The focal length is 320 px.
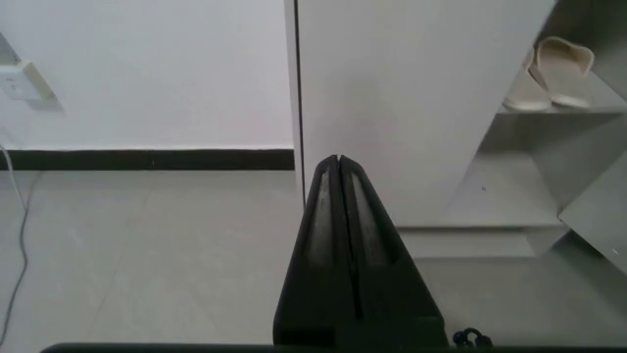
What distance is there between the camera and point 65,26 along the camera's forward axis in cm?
57.9

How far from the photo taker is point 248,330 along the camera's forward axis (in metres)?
0.604

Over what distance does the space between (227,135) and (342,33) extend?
490 millimetres

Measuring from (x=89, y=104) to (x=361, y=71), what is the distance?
0.639 metres

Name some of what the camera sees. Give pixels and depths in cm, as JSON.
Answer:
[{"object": "floor", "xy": [147, 256], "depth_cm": 69.1}, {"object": "closed door", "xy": [411, 88], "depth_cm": 36.7}]

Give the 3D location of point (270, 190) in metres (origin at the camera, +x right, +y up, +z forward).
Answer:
(-0.098, -0.027, 0.783)

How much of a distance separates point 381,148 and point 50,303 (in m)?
0.713

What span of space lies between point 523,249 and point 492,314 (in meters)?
0.172

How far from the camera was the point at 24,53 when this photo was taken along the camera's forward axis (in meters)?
0.613

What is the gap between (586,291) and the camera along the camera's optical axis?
659 mm

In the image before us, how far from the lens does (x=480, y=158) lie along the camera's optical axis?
667 millimetres

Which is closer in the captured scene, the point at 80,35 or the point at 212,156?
the point at 80,35

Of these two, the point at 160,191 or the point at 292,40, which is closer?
the point at 292,40

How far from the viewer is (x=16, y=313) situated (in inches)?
24.71

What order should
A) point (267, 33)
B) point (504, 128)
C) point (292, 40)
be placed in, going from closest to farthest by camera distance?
point (292, 40) < point (267, 33) < point (504, 128)

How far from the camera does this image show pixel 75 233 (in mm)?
723

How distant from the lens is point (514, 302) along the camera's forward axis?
64.6 cm

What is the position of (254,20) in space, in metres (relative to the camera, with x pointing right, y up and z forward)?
(-0.101, 0.283, 0.566)
